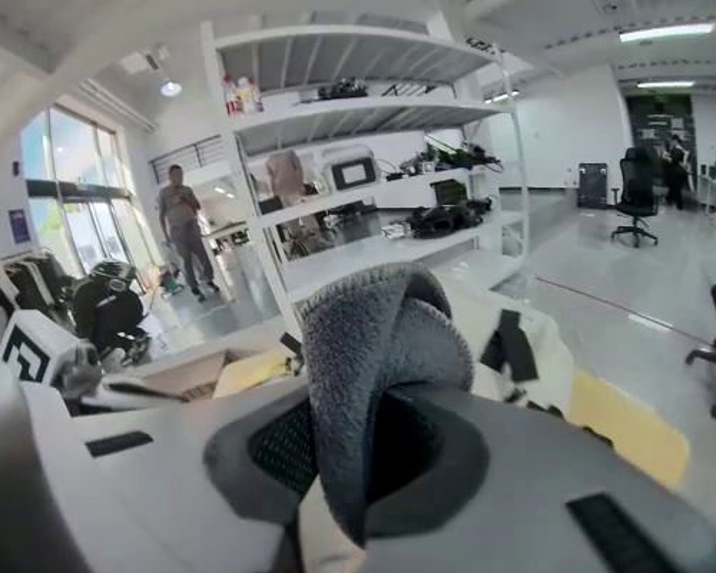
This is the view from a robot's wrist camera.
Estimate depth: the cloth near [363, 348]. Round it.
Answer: 7 cm
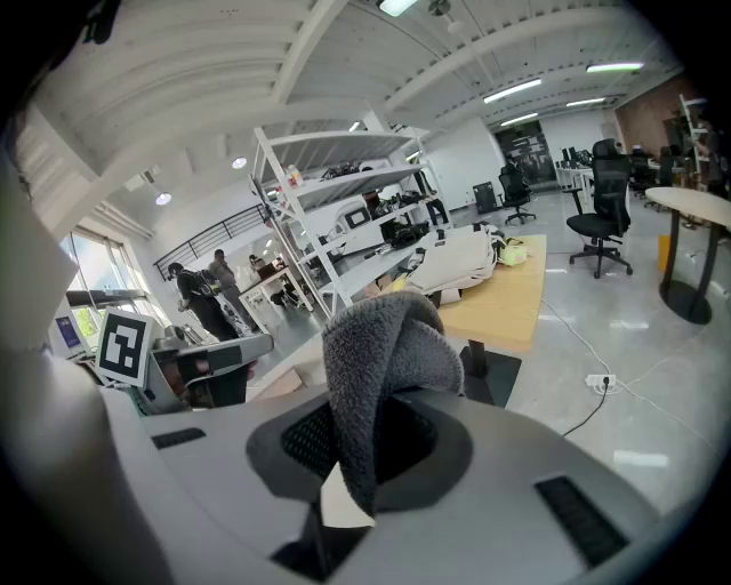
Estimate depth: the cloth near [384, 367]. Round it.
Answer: 7 cm
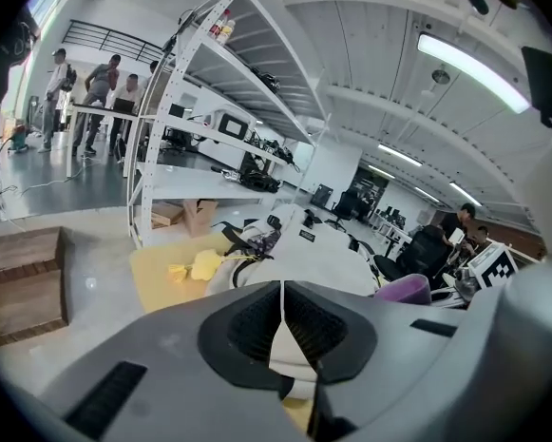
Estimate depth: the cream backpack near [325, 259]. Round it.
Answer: 33 cm
